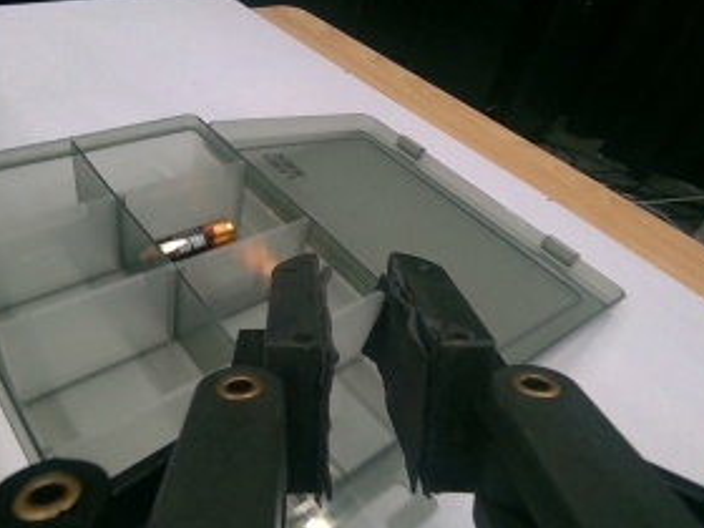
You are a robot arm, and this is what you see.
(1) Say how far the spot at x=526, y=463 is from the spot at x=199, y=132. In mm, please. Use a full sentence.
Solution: The spot at x=526, y=463 and the spot at x=199, y=132 sit about 255 mm from each other.
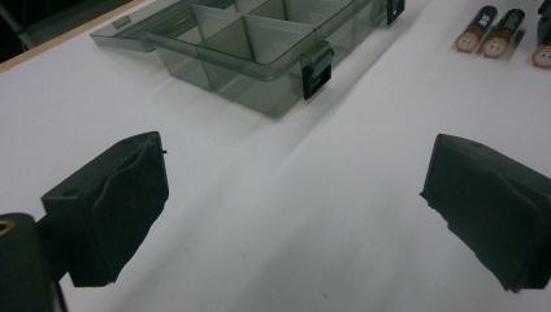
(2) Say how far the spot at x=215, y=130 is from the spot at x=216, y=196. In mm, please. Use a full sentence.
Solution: The spot at x=215, y=130 and the spot at x=216, y=196 sit about 55 mm from each other.
